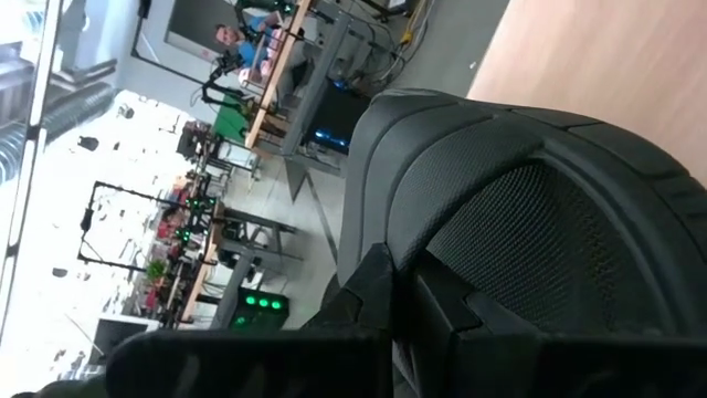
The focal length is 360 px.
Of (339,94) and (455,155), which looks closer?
(455,155)

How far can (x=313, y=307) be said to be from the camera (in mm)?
2872

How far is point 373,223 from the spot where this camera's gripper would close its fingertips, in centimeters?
1.4

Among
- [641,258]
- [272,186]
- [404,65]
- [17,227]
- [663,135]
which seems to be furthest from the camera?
[272,186]

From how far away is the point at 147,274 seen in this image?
144.96 inches

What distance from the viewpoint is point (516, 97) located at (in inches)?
8.44

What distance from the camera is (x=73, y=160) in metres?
3.57

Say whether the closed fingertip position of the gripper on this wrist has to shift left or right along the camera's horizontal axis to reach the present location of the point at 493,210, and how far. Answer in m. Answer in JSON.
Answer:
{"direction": "right", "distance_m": 0.035}

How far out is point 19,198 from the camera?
3.29 meters

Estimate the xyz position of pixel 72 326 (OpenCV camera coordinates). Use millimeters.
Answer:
(-2899, 1258, 3607)

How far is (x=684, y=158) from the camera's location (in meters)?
0.13

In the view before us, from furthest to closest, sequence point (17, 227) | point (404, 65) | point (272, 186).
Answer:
point (272, 186) > point (17, 227) > point (404, 65)

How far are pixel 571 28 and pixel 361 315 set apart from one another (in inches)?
8.22

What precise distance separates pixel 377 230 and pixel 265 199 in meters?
4.66

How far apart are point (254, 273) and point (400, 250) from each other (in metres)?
3.65

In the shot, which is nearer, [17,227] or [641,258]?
[641,258]

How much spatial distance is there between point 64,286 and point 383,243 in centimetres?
461.9

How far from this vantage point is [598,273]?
9.8 cm

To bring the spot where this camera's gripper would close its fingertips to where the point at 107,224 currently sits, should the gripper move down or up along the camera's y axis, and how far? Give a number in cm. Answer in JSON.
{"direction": "down", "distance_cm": 20.4}

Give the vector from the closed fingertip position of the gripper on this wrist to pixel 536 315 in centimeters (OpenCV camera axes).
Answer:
(4.7, 1.7, 0.3)

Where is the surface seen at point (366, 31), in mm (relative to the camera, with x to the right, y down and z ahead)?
(79, -1450, 3015)

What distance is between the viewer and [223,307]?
3.02m

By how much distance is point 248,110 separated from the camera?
10.558ft

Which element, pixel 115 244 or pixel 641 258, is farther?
pixel 115 244

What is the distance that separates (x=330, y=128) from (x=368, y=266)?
290.0 cm

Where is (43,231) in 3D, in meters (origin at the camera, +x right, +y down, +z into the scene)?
(-3.061, 0.278, 3.460)

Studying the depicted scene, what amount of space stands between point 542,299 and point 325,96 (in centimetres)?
284.1
